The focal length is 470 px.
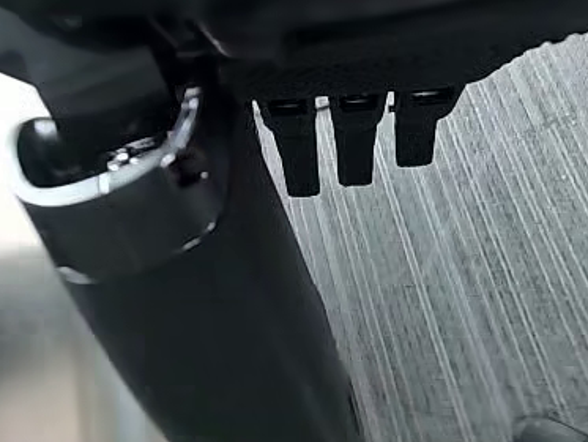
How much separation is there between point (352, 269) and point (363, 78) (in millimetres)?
631

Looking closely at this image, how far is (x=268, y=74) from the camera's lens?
69 mm

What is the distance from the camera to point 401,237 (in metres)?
0.689

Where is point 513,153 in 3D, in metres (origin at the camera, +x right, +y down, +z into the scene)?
(0.318, -0.098, 0.688)

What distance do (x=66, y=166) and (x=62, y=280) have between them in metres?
0.016

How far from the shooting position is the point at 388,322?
65.4cm

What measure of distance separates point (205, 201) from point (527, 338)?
64.1 cm

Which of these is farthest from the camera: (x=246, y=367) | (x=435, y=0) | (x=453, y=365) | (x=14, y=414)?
(x=453, y=365)

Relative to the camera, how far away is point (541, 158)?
2.211 ft

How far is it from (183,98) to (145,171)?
1.1 centimetres

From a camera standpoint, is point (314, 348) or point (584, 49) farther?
point (584, 49)

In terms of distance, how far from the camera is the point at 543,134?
685 millimetres

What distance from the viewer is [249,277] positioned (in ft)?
0.228

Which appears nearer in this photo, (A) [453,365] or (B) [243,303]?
(B) [243,303]

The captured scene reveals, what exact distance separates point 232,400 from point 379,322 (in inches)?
23.85

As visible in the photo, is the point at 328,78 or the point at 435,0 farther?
the point at 328,78

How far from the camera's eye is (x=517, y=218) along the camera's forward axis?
0.655 m

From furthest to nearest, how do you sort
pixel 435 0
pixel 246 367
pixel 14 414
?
pixel 14 414 → pixel 246 367 → pixel 435 0

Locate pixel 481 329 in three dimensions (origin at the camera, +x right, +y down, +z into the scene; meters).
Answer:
(0.246, 0.141, 0.621)

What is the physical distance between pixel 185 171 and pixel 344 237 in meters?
0.660

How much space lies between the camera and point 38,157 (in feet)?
0.207

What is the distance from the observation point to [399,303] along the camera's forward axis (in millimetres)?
658

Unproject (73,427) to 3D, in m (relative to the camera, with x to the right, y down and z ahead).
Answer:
(-0.068, 0.064, 0.147)
